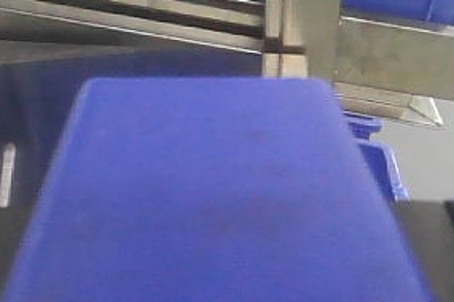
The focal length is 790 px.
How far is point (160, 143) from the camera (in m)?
0.10
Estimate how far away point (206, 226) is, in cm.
8.3
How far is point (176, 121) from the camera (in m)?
0.10
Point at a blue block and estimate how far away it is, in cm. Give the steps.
Location: (215, 291)
Endpoints: (15, 264), (414, 264)
Span in the image = 414 - 15 = 399 px
True span ≈ 3.9 cm
Depth = focal length · true span / span in the image = 790 · 3.9 / 399 = 7.7 cm
